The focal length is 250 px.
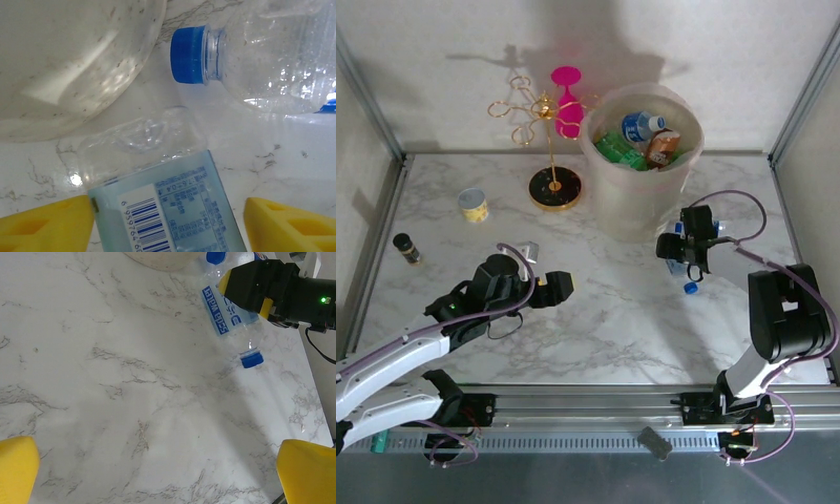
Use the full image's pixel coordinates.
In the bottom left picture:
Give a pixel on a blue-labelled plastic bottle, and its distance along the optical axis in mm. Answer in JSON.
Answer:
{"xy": [221, 317], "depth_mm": 388}

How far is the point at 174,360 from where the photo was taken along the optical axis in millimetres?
332

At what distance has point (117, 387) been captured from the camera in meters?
0.268

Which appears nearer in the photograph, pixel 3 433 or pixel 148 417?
pixel 3 433

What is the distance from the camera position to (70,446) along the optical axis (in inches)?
8.80

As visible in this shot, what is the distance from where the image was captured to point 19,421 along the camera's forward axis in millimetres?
201

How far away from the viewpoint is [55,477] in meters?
0.210

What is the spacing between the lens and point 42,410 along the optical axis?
0.215m

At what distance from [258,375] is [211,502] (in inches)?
9.49

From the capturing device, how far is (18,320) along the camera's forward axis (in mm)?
217

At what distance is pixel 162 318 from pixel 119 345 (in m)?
0.084

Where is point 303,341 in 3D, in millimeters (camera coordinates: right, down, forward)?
(357, -96, 674)

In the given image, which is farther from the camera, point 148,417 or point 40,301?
point 148,417

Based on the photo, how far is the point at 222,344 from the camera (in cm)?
41.0

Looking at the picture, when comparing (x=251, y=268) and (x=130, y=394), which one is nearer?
(x=130, y=394)

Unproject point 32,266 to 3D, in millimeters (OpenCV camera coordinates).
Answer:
(-133, -109, 235)

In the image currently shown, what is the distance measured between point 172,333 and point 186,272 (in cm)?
11.9

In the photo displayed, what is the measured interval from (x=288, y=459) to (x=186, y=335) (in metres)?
0.282
